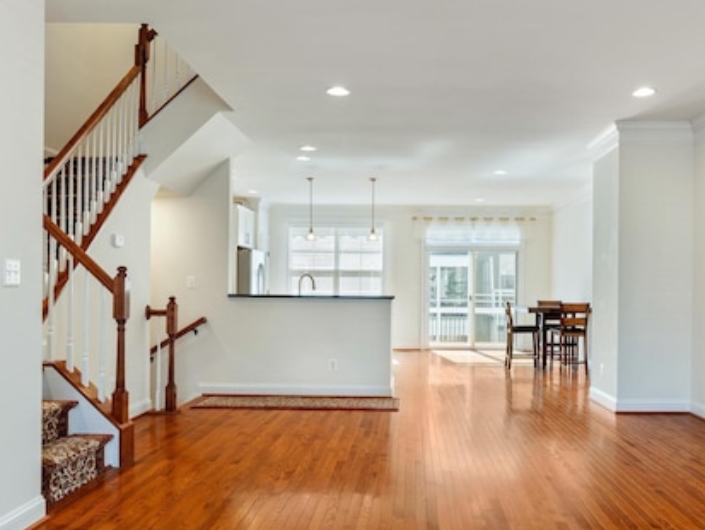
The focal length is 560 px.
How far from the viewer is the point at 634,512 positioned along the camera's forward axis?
262 centimetres

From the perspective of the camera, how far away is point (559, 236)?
32.2 ft

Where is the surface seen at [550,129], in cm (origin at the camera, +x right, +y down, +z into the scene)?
(188, -128, 519)

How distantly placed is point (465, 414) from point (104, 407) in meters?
2.98

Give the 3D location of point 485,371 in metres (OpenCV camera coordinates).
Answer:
(1.91, 1.53, 7.72)

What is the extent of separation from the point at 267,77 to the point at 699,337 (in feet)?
13.9

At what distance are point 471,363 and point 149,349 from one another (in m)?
4.99

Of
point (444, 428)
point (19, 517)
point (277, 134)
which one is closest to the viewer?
point (19, 517)

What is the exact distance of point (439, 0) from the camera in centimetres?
304

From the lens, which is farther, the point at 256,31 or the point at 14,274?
the point at 256,31

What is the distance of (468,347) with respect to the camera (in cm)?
1044

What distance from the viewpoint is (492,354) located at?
9.71 metres

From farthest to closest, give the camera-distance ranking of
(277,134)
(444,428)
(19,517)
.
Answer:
(277,134) → (444,428) → (19,517)

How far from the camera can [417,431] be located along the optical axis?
14.4ft

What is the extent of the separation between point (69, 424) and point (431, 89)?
340 cm

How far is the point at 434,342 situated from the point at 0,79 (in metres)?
8.85

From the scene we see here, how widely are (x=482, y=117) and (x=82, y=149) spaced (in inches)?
128

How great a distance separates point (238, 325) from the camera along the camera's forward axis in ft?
20.0

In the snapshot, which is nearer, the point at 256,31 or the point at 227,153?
the point at 256,31

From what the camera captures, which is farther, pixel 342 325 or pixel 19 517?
pixel 342 325

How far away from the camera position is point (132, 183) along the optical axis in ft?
16.2

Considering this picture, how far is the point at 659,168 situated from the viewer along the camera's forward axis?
4951 millimetres

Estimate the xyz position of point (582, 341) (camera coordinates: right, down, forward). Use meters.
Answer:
(3.64, 1.20, 8.39)
